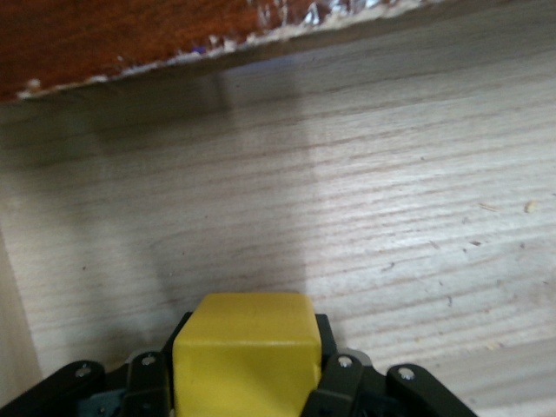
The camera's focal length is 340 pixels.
Which of these is closer to the viewer: the spot at pixel column 230, row 336 or the spot at pixel column 343, row 29?
=> The spot at pixel column 343, row 29
Between the block and the spot at pixel column 401, row 358, what's closest to the camera?
=> The block
